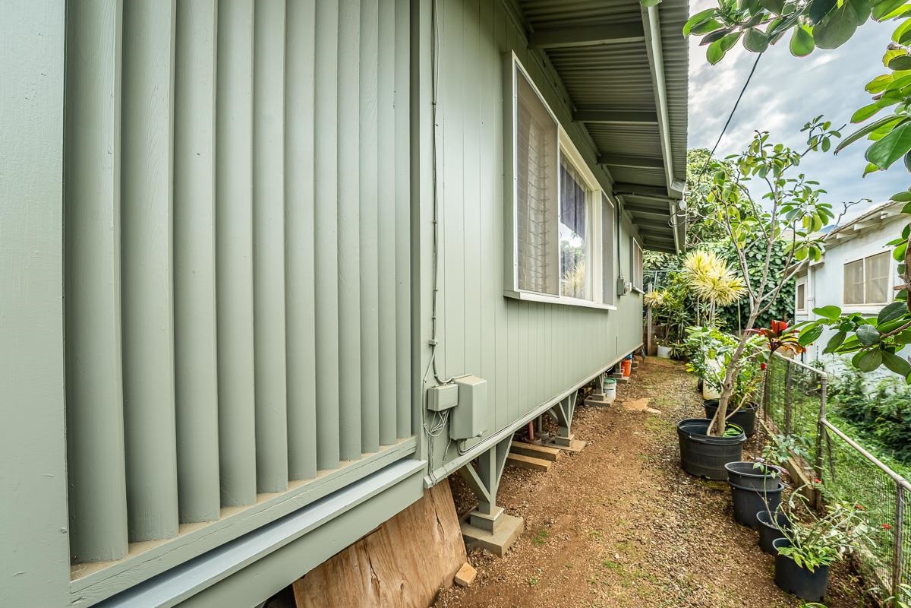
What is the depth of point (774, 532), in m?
2.689
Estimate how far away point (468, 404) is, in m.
1.976
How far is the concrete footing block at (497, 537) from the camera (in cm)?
263.1
